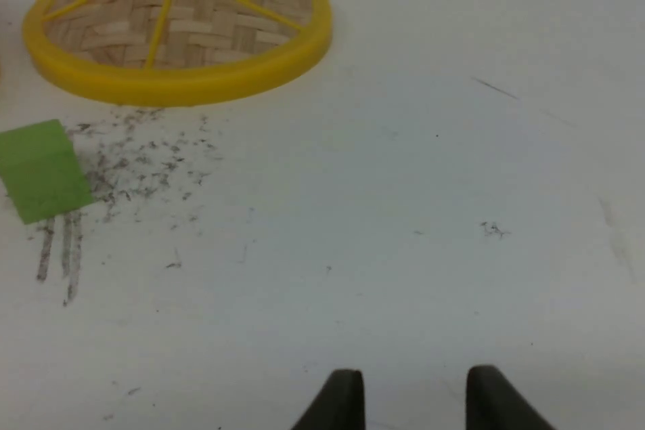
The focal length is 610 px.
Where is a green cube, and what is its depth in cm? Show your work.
Pixel: (47, 185)
Endpoints: (23, 127), (57, 214)
Apparent size = √((57 − 23)² + (214 − 127)²) = 93 px
Physical size ≈ 4.6 cm
Distance from the camera = focal length × physical size / apparent size = 610 × 4.6 / 93 = 30.2 cm
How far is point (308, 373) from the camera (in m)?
0.25
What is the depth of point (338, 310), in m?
0.28
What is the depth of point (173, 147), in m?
0.36
